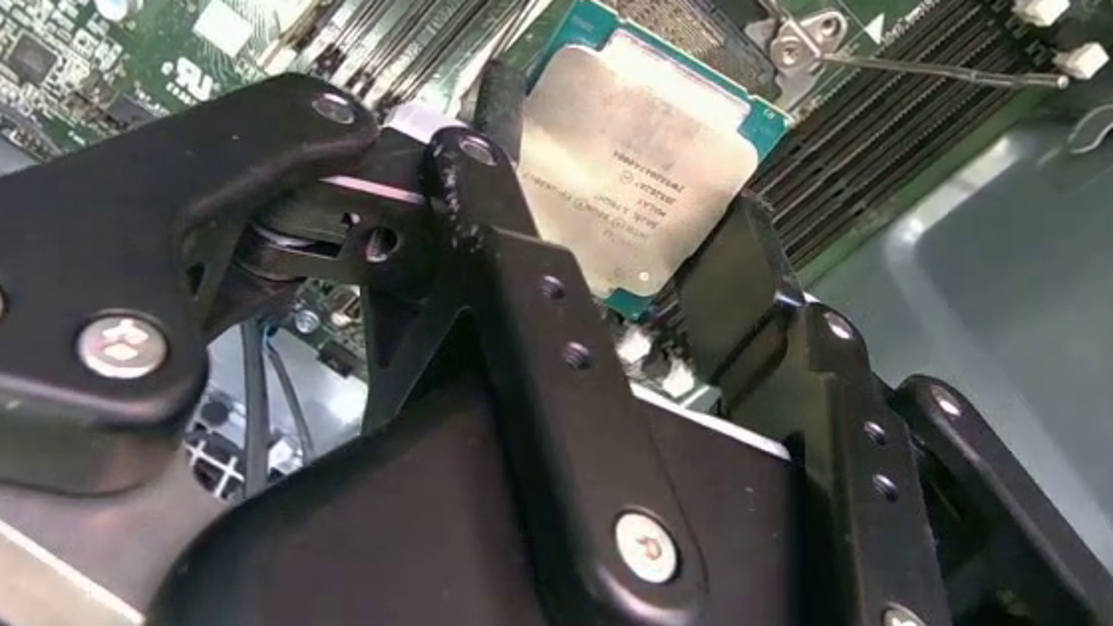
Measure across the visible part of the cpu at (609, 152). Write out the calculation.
Actual span ~ 4.3 cm
Edges: (525, 101), (718, 219)
Span in the image = sqrt((718 - 525)**2 + (219 - 101)**2) = 226 px
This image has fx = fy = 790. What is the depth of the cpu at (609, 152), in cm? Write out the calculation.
Distance = focal length * actual span / span in the image = 790 * 4.3 / 226 = 15.0 cm
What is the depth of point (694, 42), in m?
0.220
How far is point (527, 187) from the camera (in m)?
0.145
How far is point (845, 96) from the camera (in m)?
0.229
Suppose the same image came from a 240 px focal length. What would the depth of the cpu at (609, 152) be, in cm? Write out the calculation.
Distance = focal length * actual span / span in the image = 240 * 4.3 / 226 = 4.6 cm
